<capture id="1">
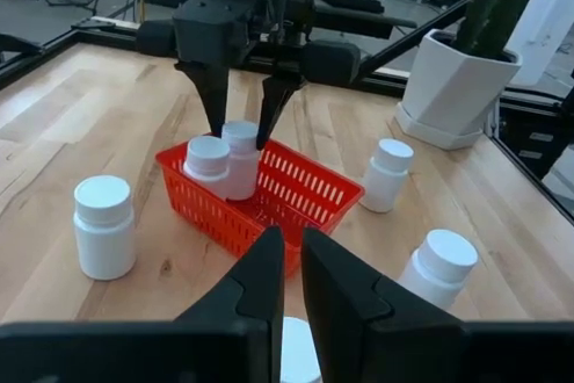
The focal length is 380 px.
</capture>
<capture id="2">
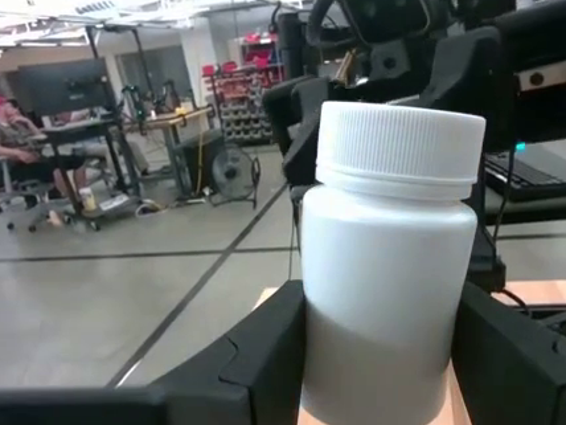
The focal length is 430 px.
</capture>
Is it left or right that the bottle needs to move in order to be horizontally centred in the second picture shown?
left
